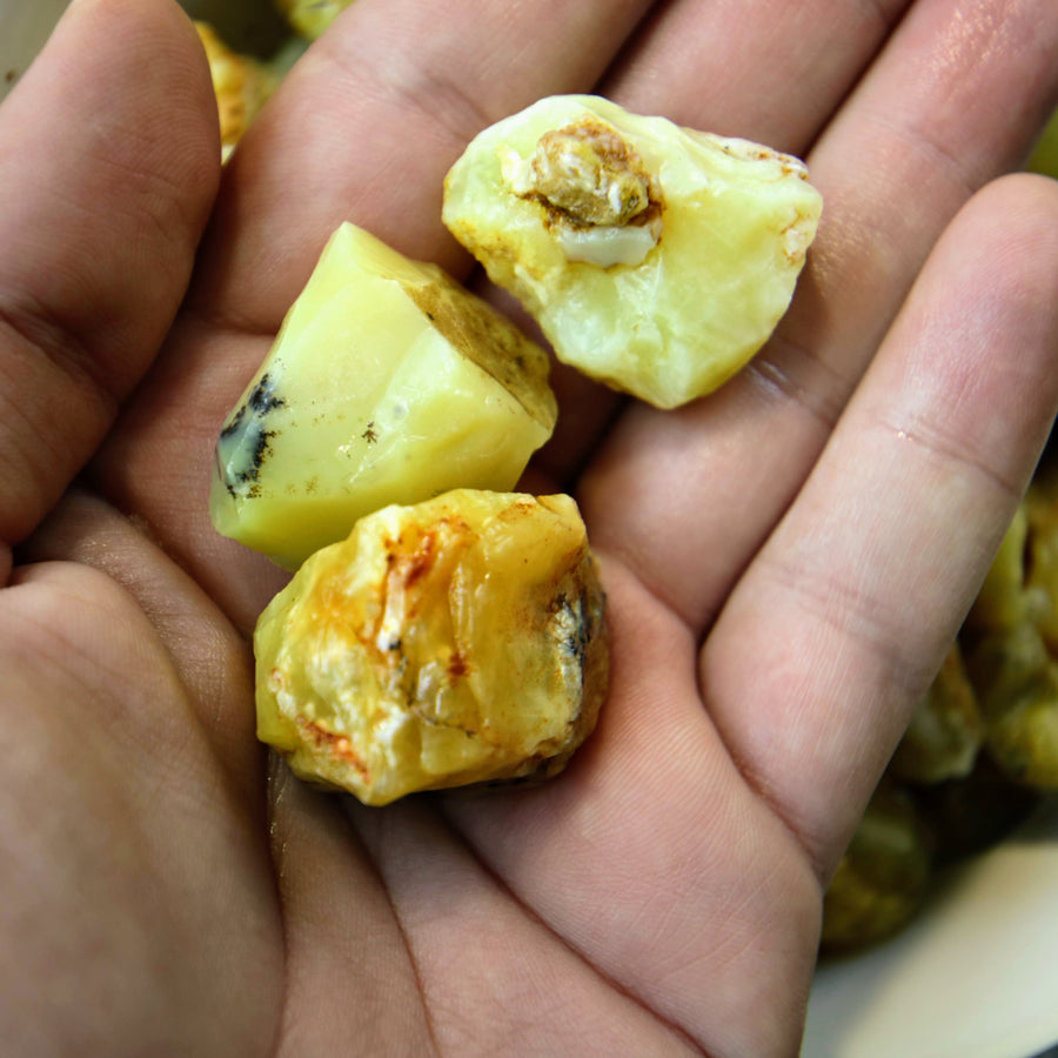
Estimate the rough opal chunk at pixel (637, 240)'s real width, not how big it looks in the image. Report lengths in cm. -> 2.1 cm
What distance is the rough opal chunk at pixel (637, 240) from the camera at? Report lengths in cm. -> 12.4 cm
